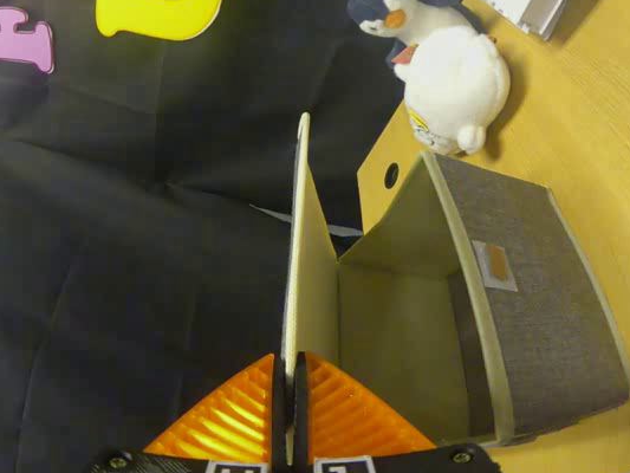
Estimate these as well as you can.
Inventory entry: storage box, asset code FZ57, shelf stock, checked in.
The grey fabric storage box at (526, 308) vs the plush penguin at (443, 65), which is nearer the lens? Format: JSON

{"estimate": "grey fabric storage box"}

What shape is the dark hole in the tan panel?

Round.

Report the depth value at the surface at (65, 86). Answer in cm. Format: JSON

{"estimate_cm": 80.8}

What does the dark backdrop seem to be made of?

It seems to be made of creased black fabric.

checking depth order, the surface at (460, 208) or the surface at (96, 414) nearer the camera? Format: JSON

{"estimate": "surface at (460, 208)"}

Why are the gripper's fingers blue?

The gripper's fingers are actually orange, not blue.

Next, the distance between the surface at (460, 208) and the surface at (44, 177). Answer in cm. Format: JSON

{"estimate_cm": 113.0}

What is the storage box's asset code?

FZ57

